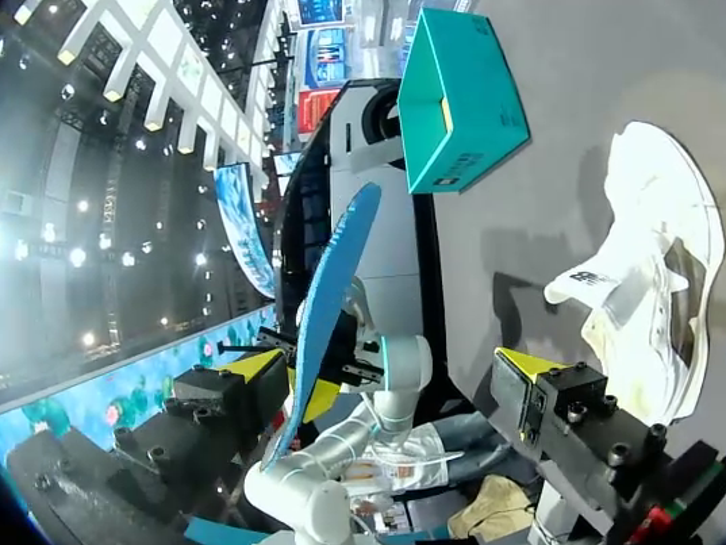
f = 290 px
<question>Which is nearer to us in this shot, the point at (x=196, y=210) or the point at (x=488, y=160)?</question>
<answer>The point at (x=488, y=160).</answer>
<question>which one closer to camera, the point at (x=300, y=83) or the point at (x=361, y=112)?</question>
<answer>The point at (x=361, y=112).</answer>
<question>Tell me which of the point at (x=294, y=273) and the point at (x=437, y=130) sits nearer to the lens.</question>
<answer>The point at (x=437, y=130).</answer>
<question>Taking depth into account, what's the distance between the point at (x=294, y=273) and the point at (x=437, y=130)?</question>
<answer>2.25 m.</answer>
